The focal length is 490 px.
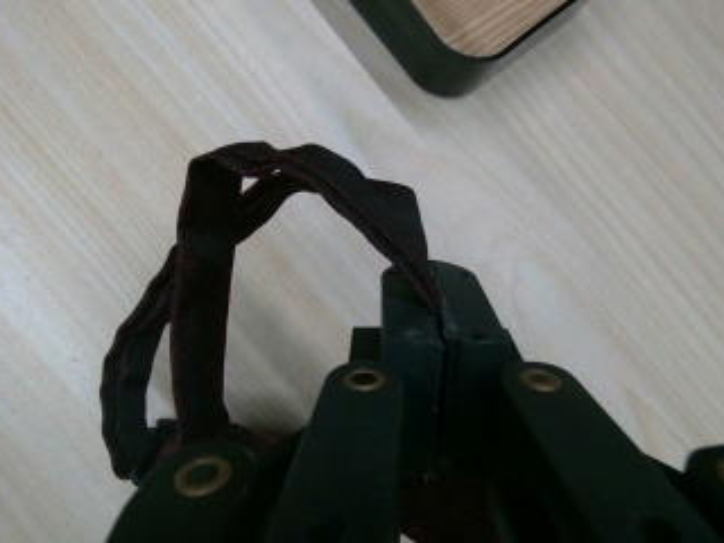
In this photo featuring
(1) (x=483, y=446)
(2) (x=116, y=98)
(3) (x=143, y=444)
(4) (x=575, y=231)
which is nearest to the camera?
(1) (x=483, y=446)

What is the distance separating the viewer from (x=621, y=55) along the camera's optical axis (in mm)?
217

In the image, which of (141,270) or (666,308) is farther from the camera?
(666,308)

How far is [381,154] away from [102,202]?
10.0 cm

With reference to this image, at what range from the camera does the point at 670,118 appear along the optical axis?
0.217m

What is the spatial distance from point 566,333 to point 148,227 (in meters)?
0.162

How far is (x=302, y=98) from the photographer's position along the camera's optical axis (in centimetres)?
18.7

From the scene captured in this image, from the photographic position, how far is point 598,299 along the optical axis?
19.8 centimetres

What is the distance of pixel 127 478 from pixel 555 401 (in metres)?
0.143

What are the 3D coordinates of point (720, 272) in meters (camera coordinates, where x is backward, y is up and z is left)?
(-0.211, 0.000, -0.160)

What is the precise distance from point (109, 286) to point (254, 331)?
0.050m

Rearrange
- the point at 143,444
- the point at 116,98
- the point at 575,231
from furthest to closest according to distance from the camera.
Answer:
the point at 575,231
the point at 116,98
the point at 143,444

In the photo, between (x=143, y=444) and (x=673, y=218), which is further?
(x=673, y=218)

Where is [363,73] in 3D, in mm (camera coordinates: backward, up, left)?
(-193, 78, -1)

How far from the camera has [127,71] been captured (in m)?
0.177

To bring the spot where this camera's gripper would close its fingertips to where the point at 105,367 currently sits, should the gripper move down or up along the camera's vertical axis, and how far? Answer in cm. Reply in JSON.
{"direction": "down", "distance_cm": 2.2}

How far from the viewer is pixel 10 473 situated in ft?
0.507

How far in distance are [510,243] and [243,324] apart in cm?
10.7

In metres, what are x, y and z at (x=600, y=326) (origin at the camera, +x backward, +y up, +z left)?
(-0.197, -0.023, -0.098)

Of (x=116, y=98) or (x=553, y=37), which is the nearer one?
(x=116, y=98)

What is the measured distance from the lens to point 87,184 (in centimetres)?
17.0

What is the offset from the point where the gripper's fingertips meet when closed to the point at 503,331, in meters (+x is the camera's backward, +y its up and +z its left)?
(0.030, -0.002, -0.011)

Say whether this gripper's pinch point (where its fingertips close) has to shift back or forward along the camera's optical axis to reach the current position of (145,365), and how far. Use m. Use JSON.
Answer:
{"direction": "forward", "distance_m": 0.048}

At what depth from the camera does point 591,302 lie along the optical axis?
0.648 ft

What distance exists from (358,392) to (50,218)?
14.4 centimetres

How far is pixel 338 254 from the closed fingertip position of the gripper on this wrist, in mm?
74

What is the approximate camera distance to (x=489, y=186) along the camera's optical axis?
0.196 meters
